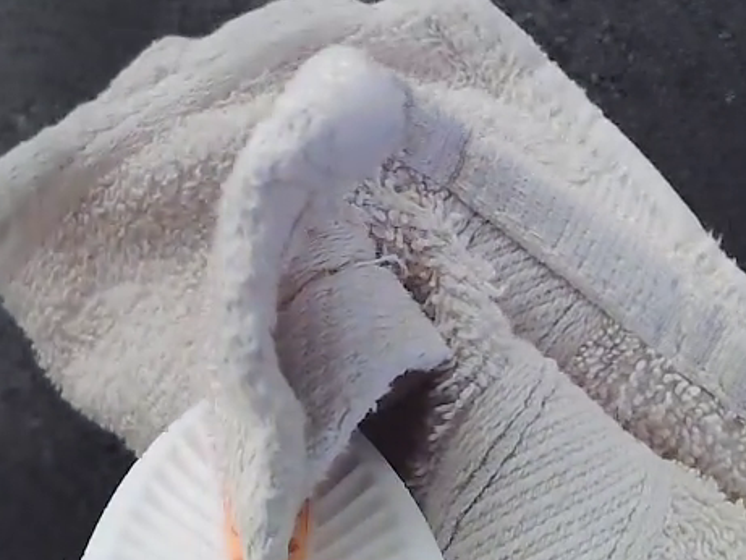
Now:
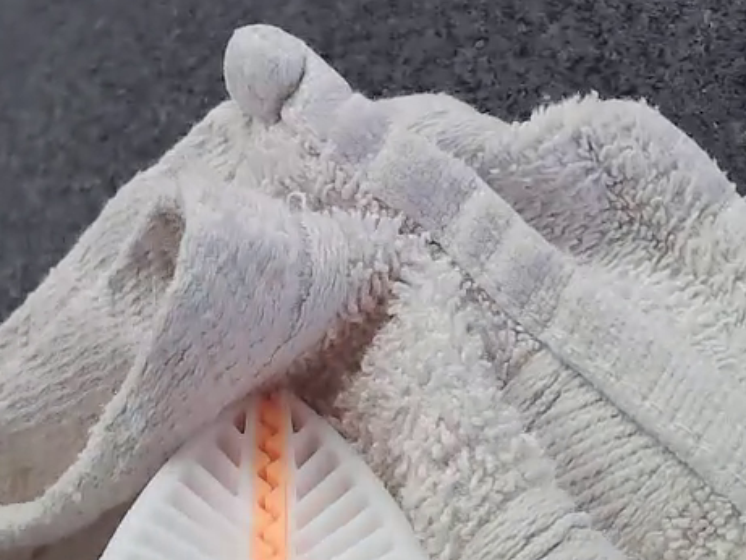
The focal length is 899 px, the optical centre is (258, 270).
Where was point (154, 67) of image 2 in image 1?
out of view
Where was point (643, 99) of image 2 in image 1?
out of view
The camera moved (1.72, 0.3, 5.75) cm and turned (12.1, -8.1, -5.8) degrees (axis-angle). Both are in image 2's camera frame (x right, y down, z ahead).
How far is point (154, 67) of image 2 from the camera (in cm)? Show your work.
Match in image 1: out of view, so can't triangulate
Estimated depth ≈ 21.0 cm
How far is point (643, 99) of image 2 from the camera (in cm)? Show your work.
Match in image 1: out of view, so can't triangulate
Estimated depth ≈ 12.3 cm
